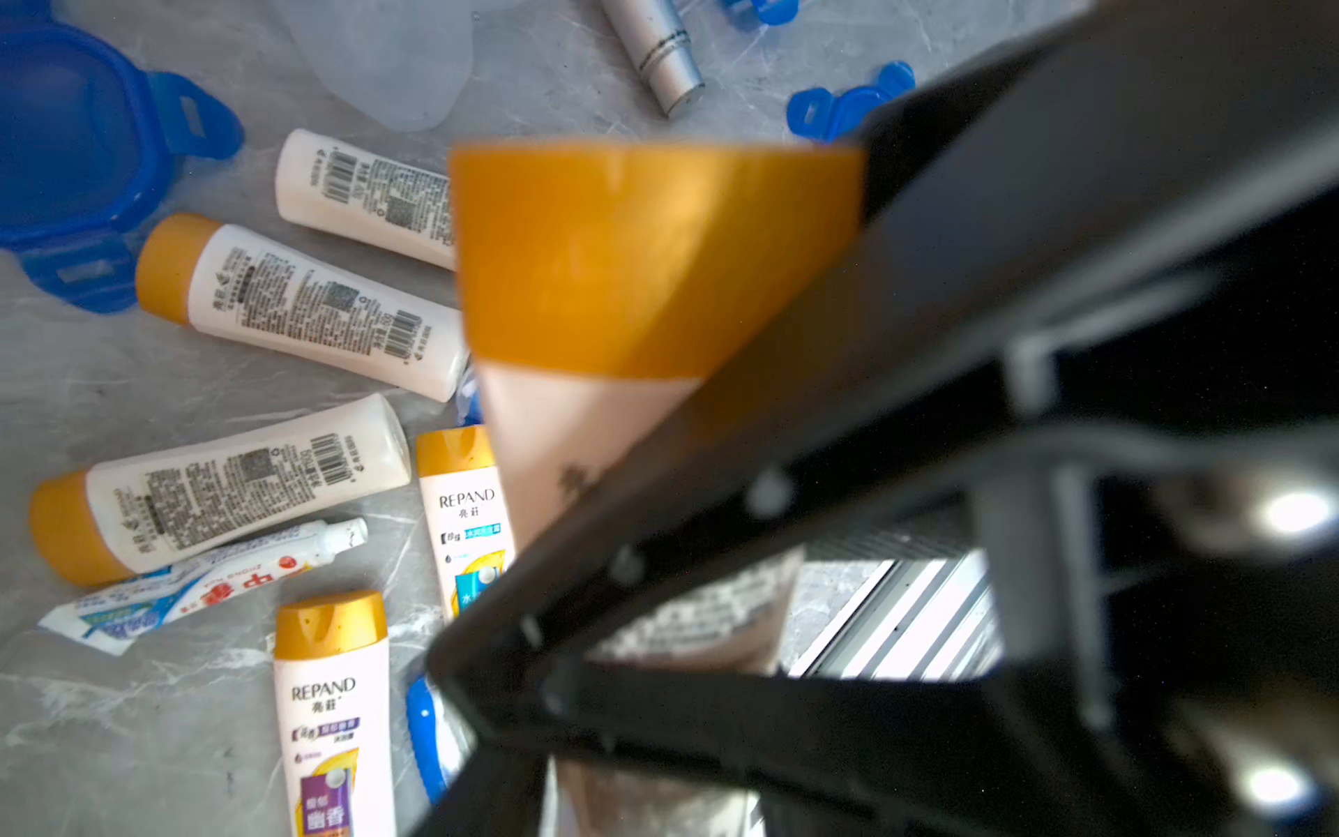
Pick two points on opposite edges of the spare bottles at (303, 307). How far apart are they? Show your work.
Real size ≈ 3.7 cm
Opposite edges: (291, 353), (317, 261)
Size in pixels = √((317 − 291)² + (353 − 261)²) = 96 px
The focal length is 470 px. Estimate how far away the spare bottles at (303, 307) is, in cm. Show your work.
Depth = focal length × real size ÷ size in pixels = 470 × 3.7 ÷ 96 = 18.1 cm
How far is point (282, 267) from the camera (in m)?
0.189
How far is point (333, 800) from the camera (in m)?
0.185
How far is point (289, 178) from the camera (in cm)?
18.9
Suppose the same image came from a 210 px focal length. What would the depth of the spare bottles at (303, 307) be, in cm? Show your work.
Depth = focal length × real size ÷ size in pixels = 210 × 3.7 ÷ 96 = 8.1 cm
